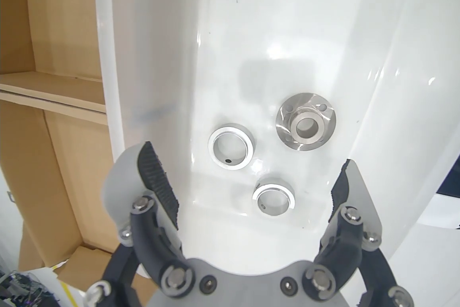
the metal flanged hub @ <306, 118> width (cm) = 5
